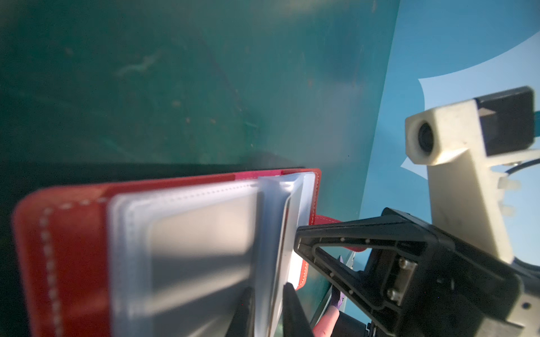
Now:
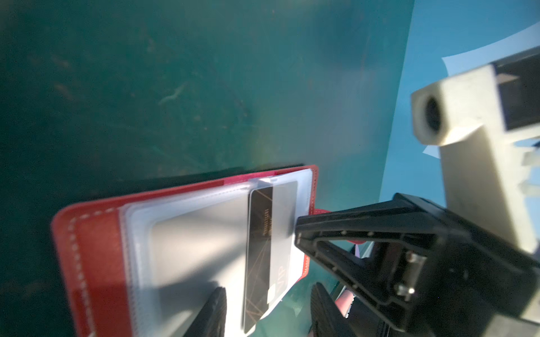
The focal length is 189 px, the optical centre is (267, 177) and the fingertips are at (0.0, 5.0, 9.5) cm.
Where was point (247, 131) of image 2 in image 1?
[241, 129]
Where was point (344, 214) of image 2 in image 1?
[343, 223]
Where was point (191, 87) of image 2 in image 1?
[170, 60]
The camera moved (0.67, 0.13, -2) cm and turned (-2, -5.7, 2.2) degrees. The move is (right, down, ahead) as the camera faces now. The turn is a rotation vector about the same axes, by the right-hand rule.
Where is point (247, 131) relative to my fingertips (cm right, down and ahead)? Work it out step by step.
Same point in image 1: (241, 129)
Lens distortion: small
Without the rotation = (241, 129) rotated by (2, 5.7, -2.2) degrees = (258, 123)
Parallax in x = 258 − 247 = 11 px
Pixels from centre = 258 − 267 = -9 px
Depth = (focal length × move right − pixels from centre × move ahead) / parallax = (189 × 0.67 − (-9) × (-2)) / 11 = (126.63 − 18) / 11 = 108.63 / 11 = 9.9 cm
Right of the camera = (x − centre x) × depth / focal length = (247 − 267) × 9.9 / 189 = -1.0 cm
Down from the camera = (y − centre y) × depth / focal length = (131 − 177) × 9.9 / 189 = -2.4 cm
From the fingertips = (right, down, depth) − fingertips = (-1.0, -2.4, 9.9) − (0.0, 5.0, 9.5) = (-1.0, -7.4, 0.4) cm
Between the fingers? no
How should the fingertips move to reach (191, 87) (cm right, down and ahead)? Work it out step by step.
Same point in image 1: (170, 60)
Lens distortion: small
Without the rotation = (170, 60) rotated by (2, 5.7, -2.2) degrees = (187, 60)
Parallax in y = 60 − 87 = -27 px
Pixels from centre = 60 − 177 = -117 px
Depth = (focal length × move down − pixels from centre × move ahead) / parallax = (189 × 0.13 − (-117) × (-2)) / (-27) = (24.57 − 234) / (-27) = -209.43 / (-27) = 7.8 cm
Right of the camera ≈ -3.1 cm
Down from the camera ≈ -3.5 cm
From the fingertips = (right, down, depth) − fingertips = (-3.1, -3.5, 7.8) − (0.0, 5.0, 9.5) = (-3.1, -8.5, -1.7) cm
Between the fingers? no
